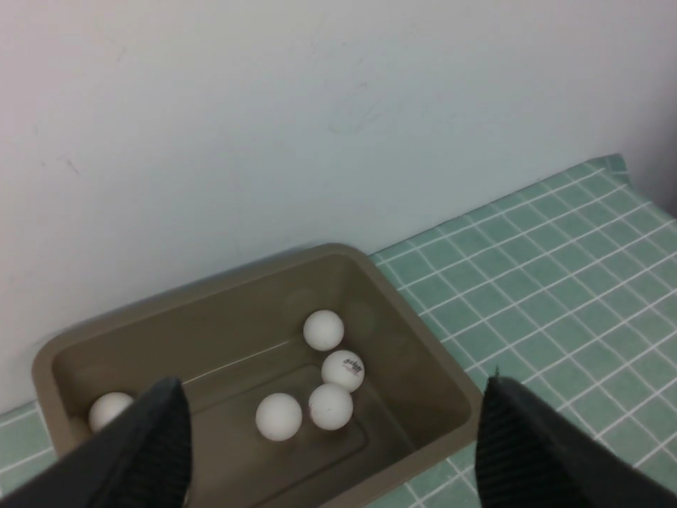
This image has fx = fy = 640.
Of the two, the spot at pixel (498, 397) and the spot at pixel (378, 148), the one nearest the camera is the spot at pixel (498, 397).
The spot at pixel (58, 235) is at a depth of 45.4 centimetres.
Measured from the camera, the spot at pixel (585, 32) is 72.8 centimetres away.
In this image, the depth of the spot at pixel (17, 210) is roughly 42.0 centimetres.
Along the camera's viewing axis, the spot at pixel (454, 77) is 62.0 centimetres out.
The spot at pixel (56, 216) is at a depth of 44.3 centimetres.
